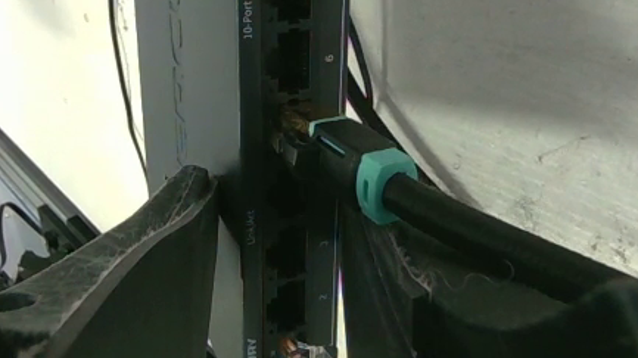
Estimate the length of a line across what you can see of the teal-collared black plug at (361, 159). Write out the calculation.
Actual size ~ 1.3 cm
Edges: (339, 192), (380, 134)
Size in the image = sqrt((380 - 339)**2 + (192 - 134)**2) = 71 px
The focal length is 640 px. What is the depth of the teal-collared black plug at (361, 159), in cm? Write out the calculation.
Depth = focal length * actual size / size in the image = 640 * 1.3 / 71 = 11.7 cm
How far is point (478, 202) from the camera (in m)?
0.240
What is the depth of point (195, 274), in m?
0.083
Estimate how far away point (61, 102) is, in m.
0.572
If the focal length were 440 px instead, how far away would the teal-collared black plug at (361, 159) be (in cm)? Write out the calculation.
Depth = focal length * actual size / size in the image = 440 * 1.3 / 71 = 8.1 cm
